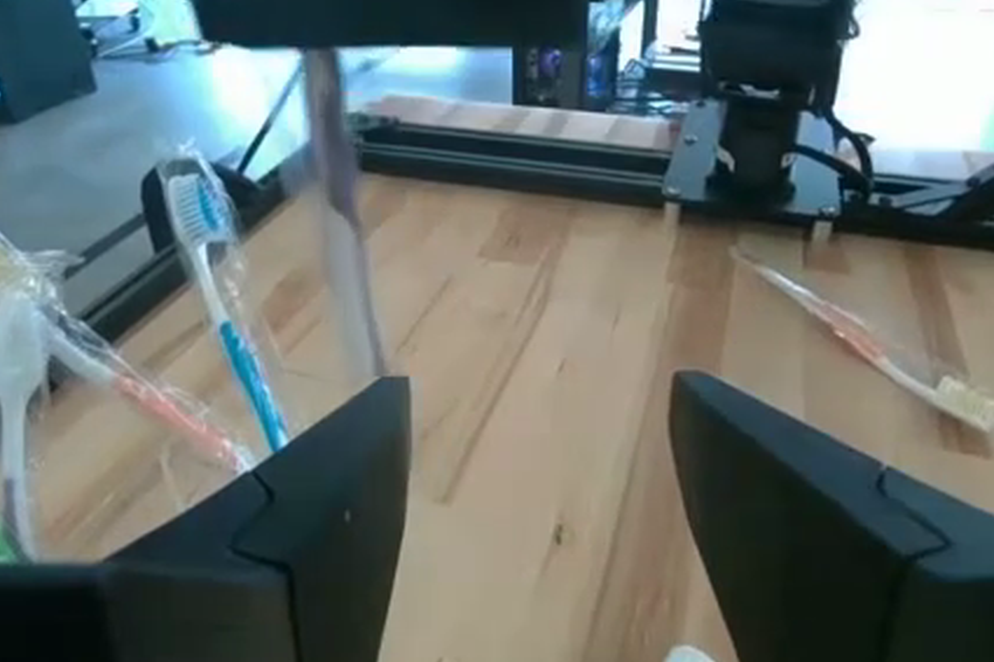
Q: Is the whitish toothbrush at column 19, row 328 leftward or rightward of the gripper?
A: Left.
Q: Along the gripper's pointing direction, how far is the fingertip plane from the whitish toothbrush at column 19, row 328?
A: About 0.104 meters.
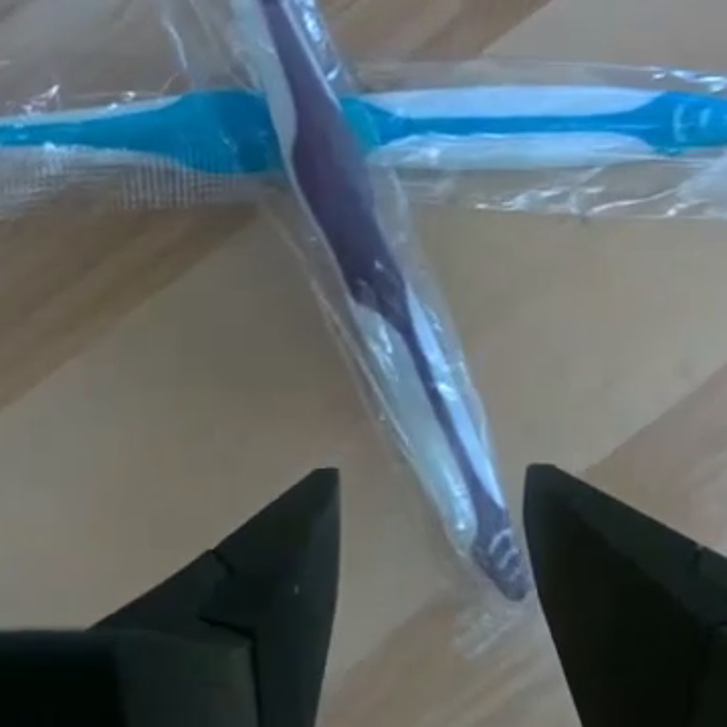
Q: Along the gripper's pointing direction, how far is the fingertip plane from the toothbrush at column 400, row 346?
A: About 0.009 meters.
